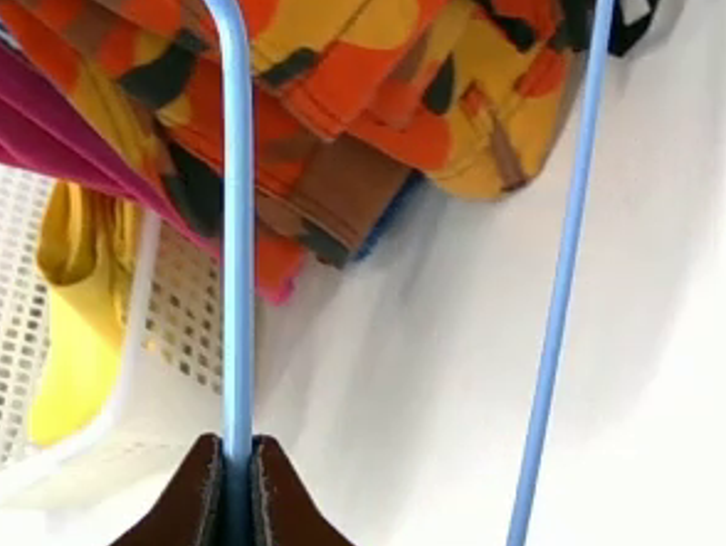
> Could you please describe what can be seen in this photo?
Several pieces of fabric, including a boldly patterned one, lie on and around a white surface beside a perforated container. Thin blue rod-like lengths run through the view, and one of them passes between the dark gripper jaws at the bottom edge.
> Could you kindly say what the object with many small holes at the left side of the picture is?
It is a white plastic basket.
> From the camera's point of view, how much farther is the surface at [33, 381] than the surface at [660, 507]? Reply in plain English.
The depth gap between the surface at [660, 507] and the farther surface at [33, 381] is 40.2 centimeters.
> Along the viewing direction, how far away is the white basket near [6, 275]? Reply in plain English.
The distance between the lens and the white basket near [6, 275] is 72.5 centimeters.
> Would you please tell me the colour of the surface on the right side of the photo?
The surface is white.
> Of the surface at [418, 198] and the surface at [665, 75], which lies nearer to the camera? Reply in plain English.
Comparing the surface at [418, 198] with the surface at [665, 75], the nearer to the camera is the surface at [665, 75].
> How far into the scene is the point near [80, 300], counting from the camera? Reply in plain English.
The point near [80, 300] appears at a camera distance of 45.2 centimeters.
